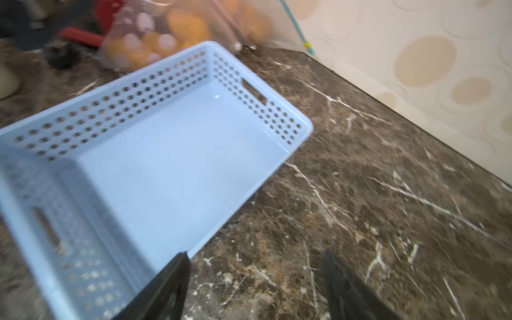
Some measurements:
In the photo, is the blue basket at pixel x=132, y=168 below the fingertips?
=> no
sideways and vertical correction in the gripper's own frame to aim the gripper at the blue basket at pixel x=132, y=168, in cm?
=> left: 20.0 cm, then down: 5.4 cm
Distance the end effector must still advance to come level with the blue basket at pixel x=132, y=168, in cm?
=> about 18.8 cm
